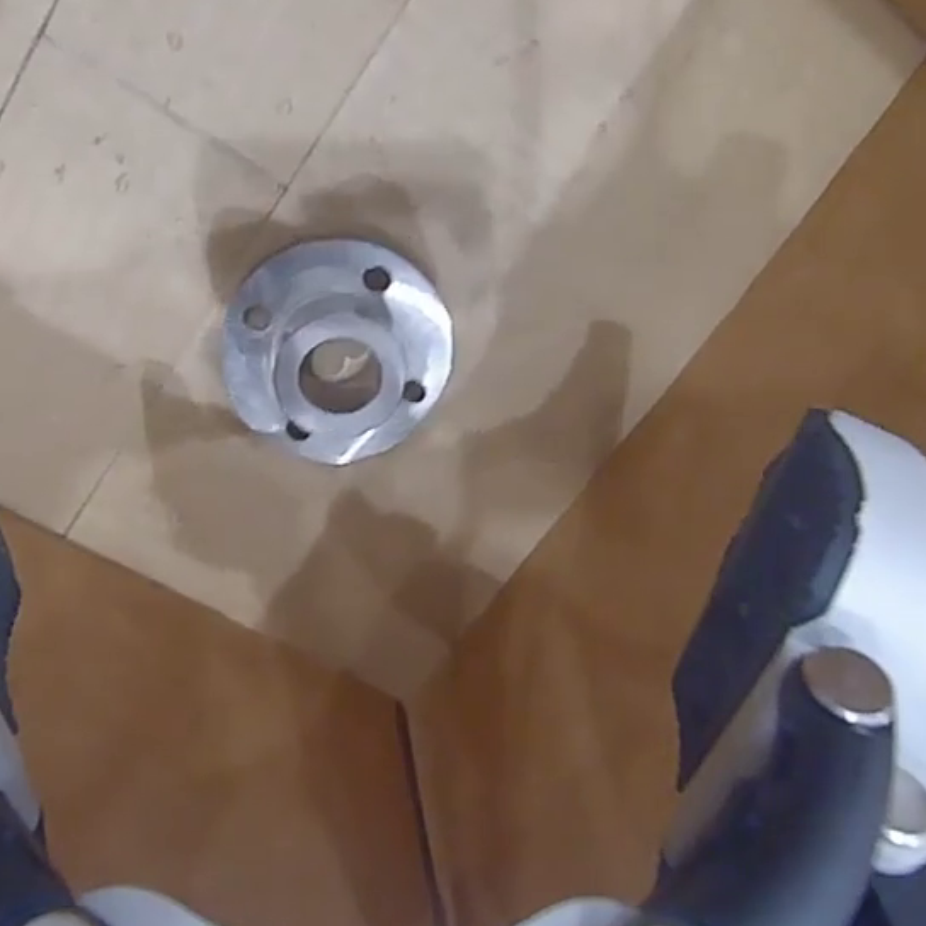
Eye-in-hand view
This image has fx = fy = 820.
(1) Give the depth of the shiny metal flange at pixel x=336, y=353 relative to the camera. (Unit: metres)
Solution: 0.198
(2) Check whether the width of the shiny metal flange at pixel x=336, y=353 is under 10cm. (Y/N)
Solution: Y
